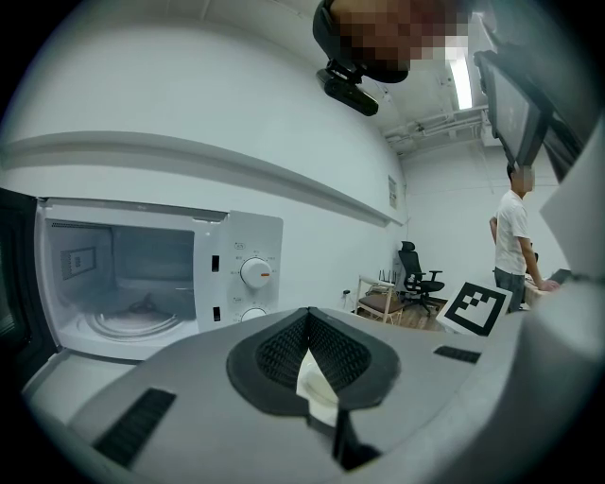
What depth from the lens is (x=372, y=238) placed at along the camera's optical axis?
2.000 meters

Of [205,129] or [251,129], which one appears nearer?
[205,129]

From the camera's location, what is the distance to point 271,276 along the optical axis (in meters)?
0.201

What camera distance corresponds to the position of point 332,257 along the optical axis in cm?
146.3

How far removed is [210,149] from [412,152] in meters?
3.545

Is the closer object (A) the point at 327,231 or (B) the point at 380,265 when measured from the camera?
(A) the point at 327,231

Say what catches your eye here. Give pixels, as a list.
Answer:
- person [515,237]
- office chair [416,269]

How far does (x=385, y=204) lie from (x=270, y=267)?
2219 mm

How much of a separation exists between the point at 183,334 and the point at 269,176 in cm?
107.8

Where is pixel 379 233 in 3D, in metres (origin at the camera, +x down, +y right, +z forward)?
(-0.132, 1.195, 2.137)

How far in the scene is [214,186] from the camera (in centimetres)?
79.3

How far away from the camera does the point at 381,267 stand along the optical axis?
7.198ft

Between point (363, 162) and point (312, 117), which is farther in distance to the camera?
point (363, 162)

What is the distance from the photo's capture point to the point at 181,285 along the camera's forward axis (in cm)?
31.7

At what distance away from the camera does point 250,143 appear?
77.0 cm

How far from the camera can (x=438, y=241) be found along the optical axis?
81.45 inches

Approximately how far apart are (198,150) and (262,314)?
3.274ft

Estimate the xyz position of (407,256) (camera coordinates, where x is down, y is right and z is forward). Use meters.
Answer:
(0.264, 1.754, 2.124)
